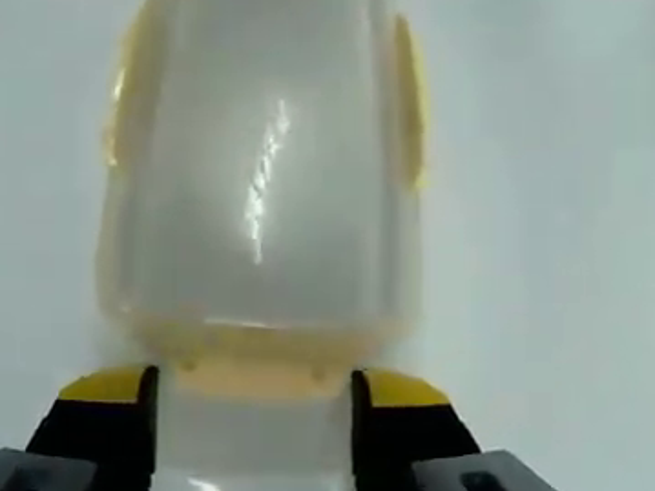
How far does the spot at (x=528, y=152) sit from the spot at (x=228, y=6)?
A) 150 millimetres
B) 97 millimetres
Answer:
A)
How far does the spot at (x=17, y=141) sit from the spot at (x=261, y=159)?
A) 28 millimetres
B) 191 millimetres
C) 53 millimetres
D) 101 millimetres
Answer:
D)
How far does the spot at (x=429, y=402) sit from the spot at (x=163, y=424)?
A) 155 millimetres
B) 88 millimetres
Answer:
B)
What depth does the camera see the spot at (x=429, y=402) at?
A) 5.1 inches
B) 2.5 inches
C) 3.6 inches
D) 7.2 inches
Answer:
C)
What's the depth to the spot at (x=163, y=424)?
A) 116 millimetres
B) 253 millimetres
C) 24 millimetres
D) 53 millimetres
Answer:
A)
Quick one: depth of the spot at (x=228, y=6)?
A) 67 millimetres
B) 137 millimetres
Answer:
B)
